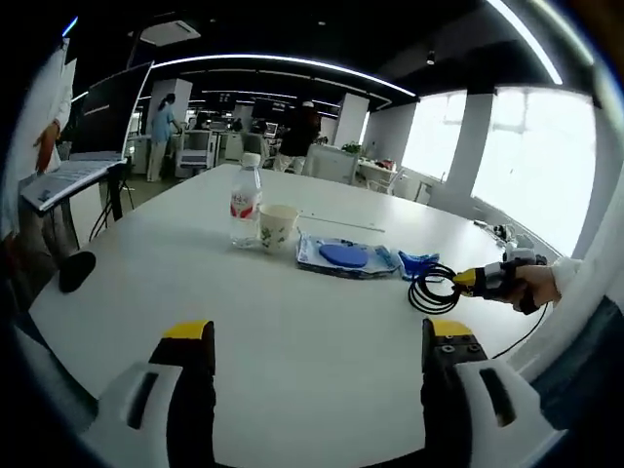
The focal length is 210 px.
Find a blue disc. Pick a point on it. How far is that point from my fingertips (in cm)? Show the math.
Where the fingertips would meet: at (314, 310), depth ≈ 12.4 cm
Blue disc: at (352, 257), depth ≈ 41.8 cm
Forward = object depth − fingertip depth = 41.8 − 12.4 = 29.4 cm
Right of the fingertips ≈ 7.3 cm
Down from the fingertips ≈ 0.4 cm
Straight-line distance = √(forward² + right² + down²) = √(29.4² + 7.3² + 0.4²) = 30.3 cm
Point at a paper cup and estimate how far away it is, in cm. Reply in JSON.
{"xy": [278, 218], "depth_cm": 35.1}
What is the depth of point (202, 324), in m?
0.091
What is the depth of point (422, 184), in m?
2.960
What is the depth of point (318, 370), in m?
0.197
